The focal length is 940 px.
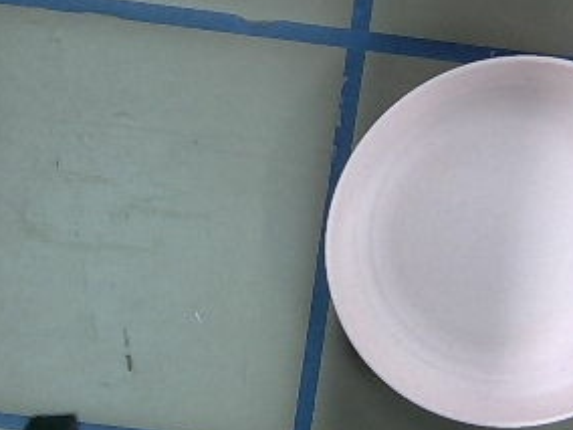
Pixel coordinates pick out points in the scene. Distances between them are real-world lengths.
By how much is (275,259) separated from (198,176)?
2.43 inches

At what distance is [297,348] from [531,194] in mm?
153

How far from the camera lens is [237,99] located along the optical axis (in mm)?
500

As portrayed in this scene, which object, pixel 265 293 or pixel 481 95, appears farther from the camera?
pixel 265 293

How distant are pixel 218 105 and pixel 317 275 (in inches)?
4.22

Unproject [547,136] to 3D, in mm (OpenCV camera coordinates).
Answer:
(138, -41, 496)

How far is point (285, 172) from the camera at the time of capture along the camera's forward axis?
1.667ft

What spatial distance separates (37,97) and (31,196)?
0.05 metres

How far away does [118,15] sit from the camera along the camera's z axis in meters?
0.49

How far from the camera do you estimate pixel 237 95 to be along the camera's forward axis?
0.50 m

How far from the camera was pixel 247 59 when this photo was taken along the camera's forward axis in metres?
0.49

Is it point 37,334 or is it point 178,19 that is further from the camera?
point 37,334

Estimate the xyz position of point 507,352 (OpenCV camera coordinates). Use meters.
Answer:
(0.122, 0.076, 0.522)

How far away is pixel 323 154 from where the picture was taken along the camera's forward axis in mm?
506

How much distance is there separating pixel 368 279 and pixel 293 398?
0.279ft

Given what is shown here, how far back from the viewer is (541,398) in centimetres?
51.6

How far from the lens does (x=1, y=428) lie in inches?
21.41

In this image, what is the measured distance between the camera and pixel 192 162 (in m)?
0.51

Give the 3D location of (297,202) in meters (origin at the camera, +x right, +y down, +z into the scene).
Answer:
(0.006, -0.007, 0.512)

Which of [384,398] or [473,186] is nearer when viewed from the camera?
[473,186]

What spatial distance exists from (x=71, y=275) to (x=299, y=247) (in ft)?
0.42
